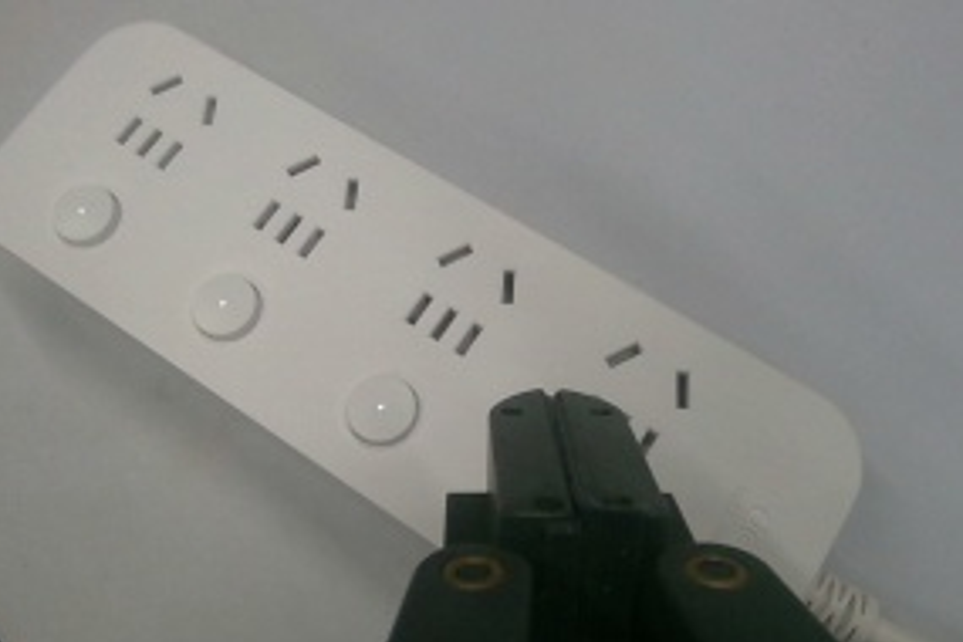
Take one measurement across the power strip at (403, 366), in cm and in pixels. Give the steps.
Actual span ~ 6.6 cm
Opposite edges: (340, 475), (495, 209)
Apparent span = sqrt((495 - 340)**2 + (475 - 209)**2) = 308 px
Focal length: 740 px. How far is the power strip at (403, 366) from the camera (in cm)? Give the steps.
Distance from the camera = focal length * actual span / apparent span = 740 * 6.6 / 308 = 15.9 cm
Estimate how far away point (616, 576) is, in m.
0.076
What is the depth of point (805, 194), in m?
0.191
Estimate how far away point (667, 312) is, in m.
0.152
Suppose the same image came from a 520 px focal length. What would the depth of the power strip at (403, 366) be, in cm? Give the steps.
Distance from the camera = focal length * actual span / apparent span = 520 * 6.6 / 308 = 11.1 cm
